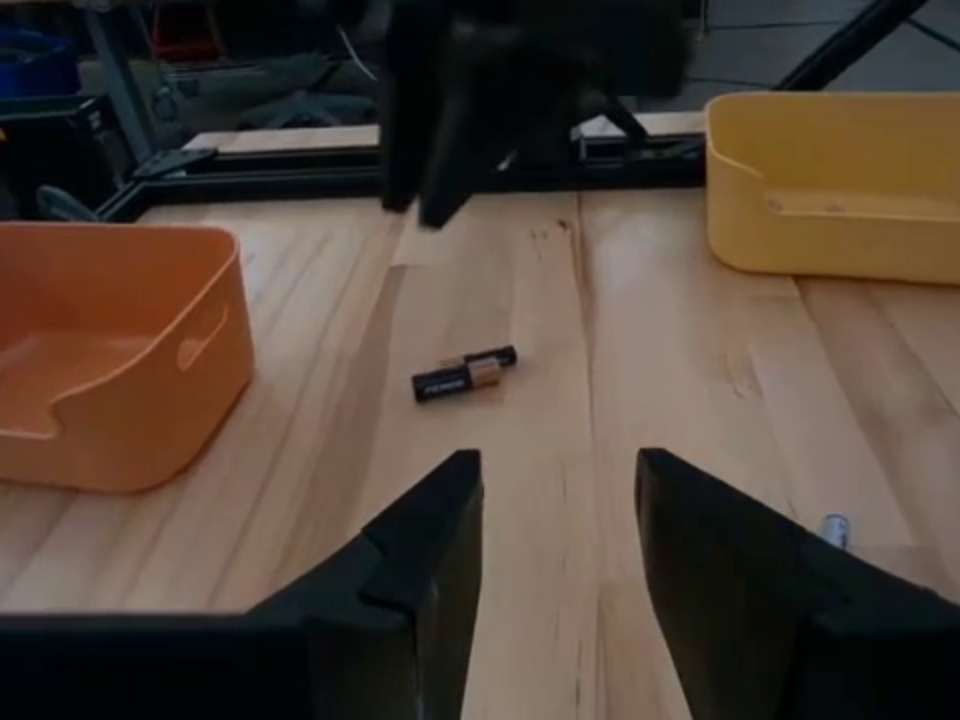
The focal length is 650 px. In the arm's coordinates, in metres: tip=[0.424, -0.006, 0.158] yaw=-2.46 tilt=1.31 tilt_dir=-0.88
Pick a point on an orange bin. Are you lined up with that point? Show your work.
Orange bin: pixel (97, 309)
Where the gripper would land if it went straight down: below the image
Error right in the image ≈ -0.266 m
Error up in the image ≈ 0.272 m
Image right, in the arm's axes = (cos(yaw), sin(yaw)) = (cos(-2.46), sin(-2.46)) = (-0.777, -0.630)
Image up, in the arm's axes = (-sin(yaw), cos(yaw)) = (0.630, -0.777)
Move = error right × image right + error up × image up = -0.266 × (-0.777, -0.630) + 0.272 × (0.630, -0.777) = (0.378, -0.044) m
New position = tip + move = (0.424, -0.006) + (0.378, -0.044) = (0.802, -0.050) m
Distance to move = √(0.378² + (-0.044)²) = 0.381 m
Lined up (within 0.02 m)? 0.381 ≥ 0.02, so no
